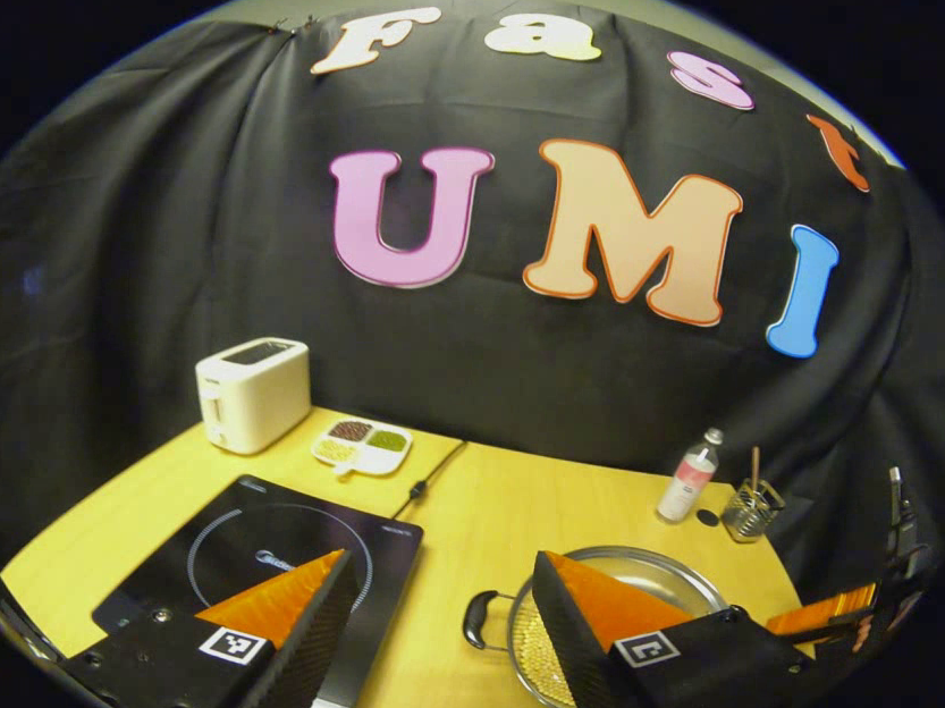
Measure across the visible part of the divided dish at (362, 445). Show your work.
Real size ≈ 17.0 cm
Edge pixels: (314, 445), (411, 449)
Apparent size = √((411 − 314)² + (449 − 445)²) = 97 px
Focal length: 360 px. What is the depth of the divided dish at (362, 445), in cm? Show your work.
Distance from the camera = focal length × real size ÷ apparent size = 360 × 17.0 ÷ 97 = 63.1 cm
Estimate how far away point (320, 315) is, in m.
0.67
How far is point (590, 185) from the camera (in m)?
0.43
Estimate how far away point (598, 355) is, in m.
0.57
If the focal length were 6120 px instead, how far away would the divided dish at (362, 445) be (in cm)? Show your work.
Distance from the camera = focal length × real size ÷ apparent size = 6120 × 17.0 ÷ 97 = 1072.6 cm
